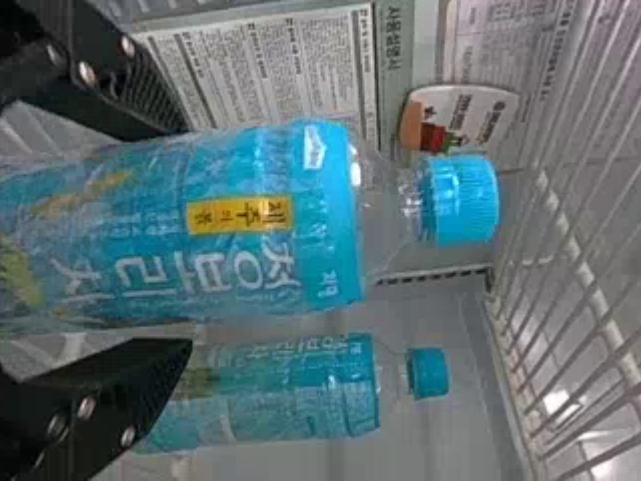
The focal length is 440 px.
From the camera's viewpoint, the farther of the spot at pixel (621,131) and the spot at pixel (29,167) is the spot at pixel (621,131).
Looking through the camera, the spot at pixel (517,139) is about 279 mm away.
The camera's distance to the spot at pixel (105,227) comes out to 128 mm.
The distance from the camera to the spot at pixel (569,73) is 220 mm.
